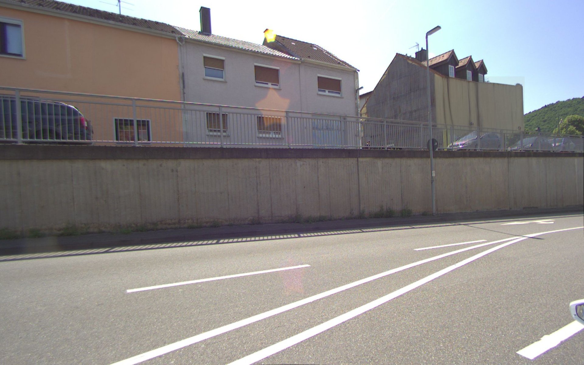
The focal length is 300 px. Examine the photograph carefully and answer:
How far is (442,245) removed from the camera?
721 cm

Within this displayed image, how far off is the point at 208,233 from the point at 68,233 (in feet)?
10.8

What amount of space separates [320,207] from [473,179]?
1041 centimetres

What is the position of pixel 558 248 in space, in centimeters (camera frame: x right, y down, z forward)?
(628, 147, 711)

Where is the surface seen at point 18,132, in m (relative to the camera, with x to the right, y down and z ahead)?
(-6.57, -1.18, 7.12)

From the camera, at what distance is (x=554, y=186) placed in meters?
21.8

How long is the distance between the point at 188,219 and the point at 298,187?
3.92 meters

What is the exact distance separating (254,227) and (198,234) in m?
1.68

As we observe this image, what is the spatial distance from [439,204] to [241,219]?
10398 millimetres

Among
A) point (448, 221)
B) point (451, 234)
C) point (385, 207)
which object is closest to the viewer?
point (451, 234)

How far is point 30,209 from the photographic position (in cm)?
712

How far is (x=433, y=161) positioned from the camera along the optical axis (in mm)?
14744

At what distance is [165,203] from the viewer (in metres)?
8.62

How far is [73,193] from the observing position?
7.55 m

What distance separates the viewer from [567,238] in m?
8.48

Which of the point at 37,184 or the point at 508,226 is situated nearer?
the point at 37,184

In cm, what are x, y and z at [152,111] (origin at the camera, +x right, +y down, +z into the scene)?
(-711, -352, 1501)

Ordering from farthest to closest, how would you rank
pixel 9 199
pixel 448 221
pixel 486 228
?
1. pixel 448 221
2. pixel 486 228
3. pixel 9 199

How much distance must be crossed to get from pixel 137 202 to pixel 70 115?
2.68m

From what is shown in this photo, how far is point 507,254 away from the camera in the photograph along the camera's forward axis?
6.42 meters

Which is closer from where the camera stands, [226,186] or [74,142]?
[74,142]

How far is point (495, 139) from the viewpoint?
702 inches

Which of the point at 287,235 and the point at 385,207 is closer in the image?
the point at 287,235
